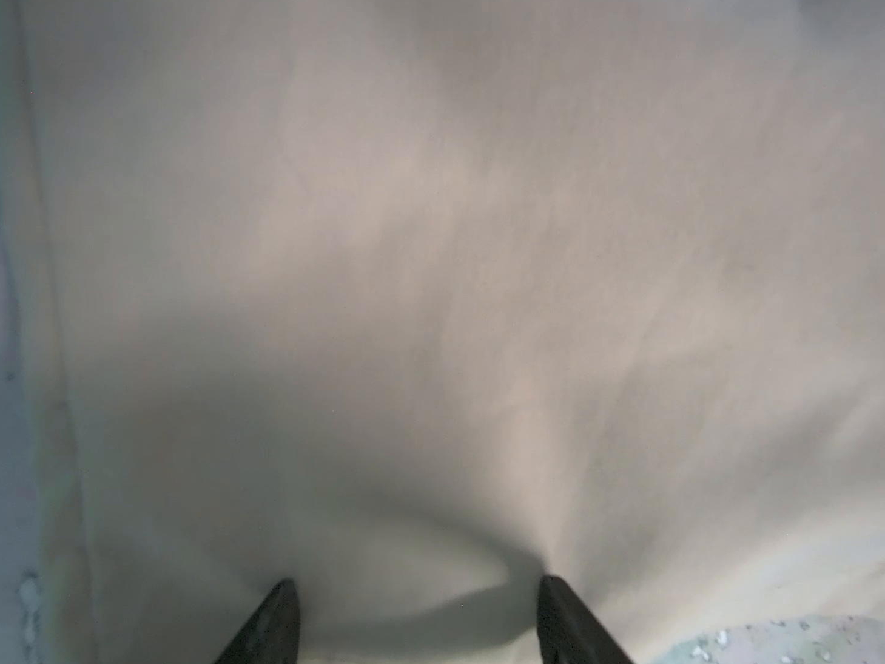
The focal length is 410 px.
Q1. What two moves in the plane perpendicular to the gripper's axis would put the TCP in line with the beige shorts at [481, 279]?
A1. Right by 1.4 cm and up by 6.2 cm.

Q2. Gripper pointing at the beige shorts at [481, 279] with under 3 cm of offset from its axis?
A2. Nope.

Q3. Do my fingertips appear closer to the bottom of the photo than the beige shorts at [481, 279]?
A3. Yep.

